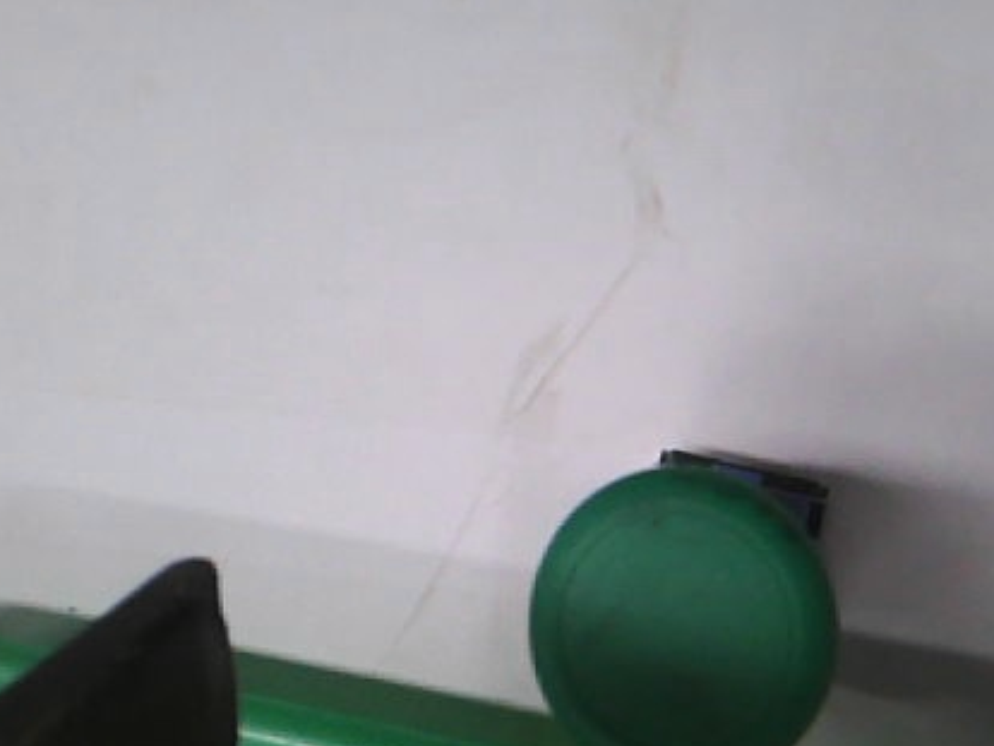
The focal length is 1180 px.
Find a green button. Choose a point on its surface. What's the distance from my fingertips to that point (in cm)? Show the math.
Where the fingertips would meet: pixel (637, 634), depth ≈ 11.7 cm
Green button: pixel (680, 608), depth ≈ 14.9 cm
Ahead = object depth − fingertip depth = 14.9 − 11.7 = 3.2 cm
Right of the fingertips ≈ 0.6 cm
Down from the fingertips ≈ 0.6 cm
Total distance = √(ahead² + right² + down²) = √(3.2² + 0.6² + 0.6²) = 3.3 cm
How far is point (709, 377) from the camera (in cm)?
22.7
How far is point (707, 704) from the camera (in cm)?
14.6
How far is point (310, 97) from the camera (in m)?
0.251
